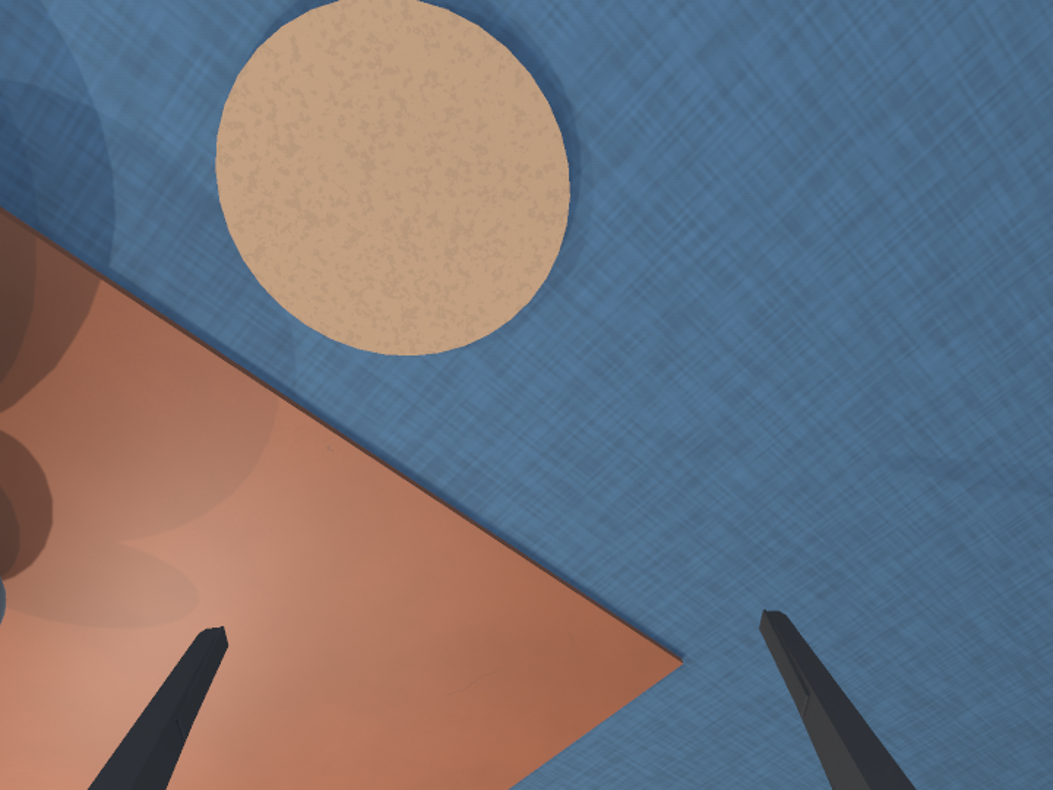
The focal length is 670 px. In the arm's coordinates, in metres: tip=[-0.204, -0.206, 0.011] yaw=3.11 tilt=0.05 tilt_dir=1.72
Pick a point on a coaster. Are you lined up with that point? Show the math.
Coaster: pixel (392, 176)
Spot straight below the gripper: (492, 380)
Offset right in the picture ≈ -0.025 m
Offset up in the picture ≈ 0.062 m
Picture right, in the arm's axes = (cos(yaw), sin(yaw)) = (cos(3.11), sin(3.11)) = (-1.000, 0.032)
Picture up, in the arm's axes = (-sin(yaw), cos(yaw)) = (-0.032, -1.000)
Move = offset right * picture right + offset up * picture up = -0.025 * (-1.000, 0.032) + 0.062 * (-0.032, -1.000) = (0.023, -0.063) m
New position = tip + move = (-0.204, -0.206) + (0.023, -0.063) = (-0.181, -0.269) m
Length of the move = sqrt(0.023^2 + (-0.063)^2) = 0.067 m
Lined up (within 0.02 m)? 0.067 >= 0.02, so no
